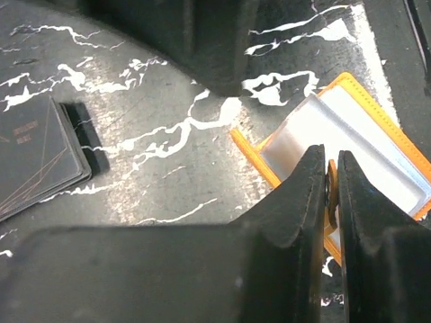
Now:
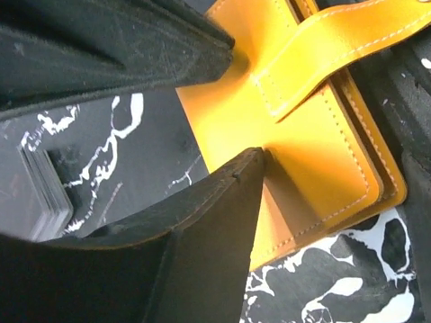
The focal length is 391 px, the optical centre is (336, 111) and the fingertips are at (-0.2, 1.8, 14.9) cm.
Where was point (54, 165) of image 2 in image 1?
[73, 123]
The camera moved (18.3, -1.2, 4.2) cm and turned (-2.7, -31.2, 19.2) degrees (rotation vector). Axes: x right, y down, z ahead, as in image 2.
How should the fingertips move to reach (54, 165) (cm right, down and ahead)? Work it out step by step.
Same point in image 1: (73, 123)
Lens distortion: small
Without the rotation = (73, 123) rotated by (2.7, 31.2, -19.2) degrees = (326, 143)
Parallax in x = 326 − 54 = 272 px
Pixels from centre = 326 − 336 = -10 px
Depth = (focal length × move right − pixels from centre × move ahead) ÷ parallax = (391 × 18.3 − (-10) × 4.2) ÷ 272 = (7155.3 − (-42)) ÷ 272 = 7197.3 ÷ 272 = 26.5 cm
Right of the camera ≈ -19.4 cm
Down from the camera ≈ 3.7 cm
From the fingertips = (right, down, depth) − fingertips = (-19.4, 3.7, 26.5) − (-0.2, 1.8, 14.9) = (-19.2, 1.9, 11.6) cm
Between the fingers? no
